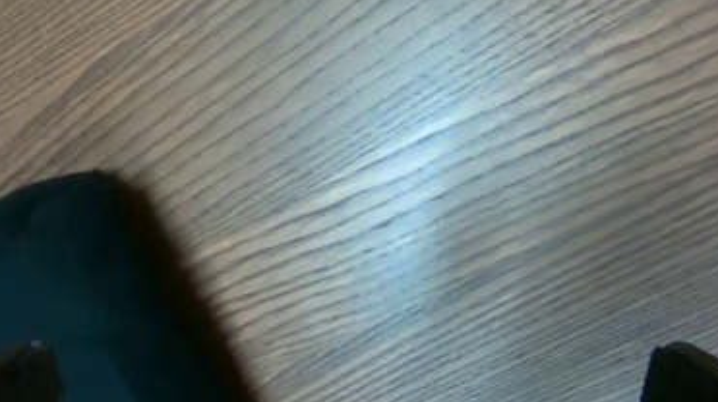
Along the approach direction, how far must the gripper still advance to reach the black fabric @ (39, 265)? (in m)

0.200 meters

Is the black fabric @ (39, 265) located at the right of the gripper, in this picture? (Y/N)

N

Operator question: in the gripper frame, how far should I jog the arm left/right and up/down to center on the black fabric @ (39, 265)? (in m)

left 0.165 meters; down 0.124 meters

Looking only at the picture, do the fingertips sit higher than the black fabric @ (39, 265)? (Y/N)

N

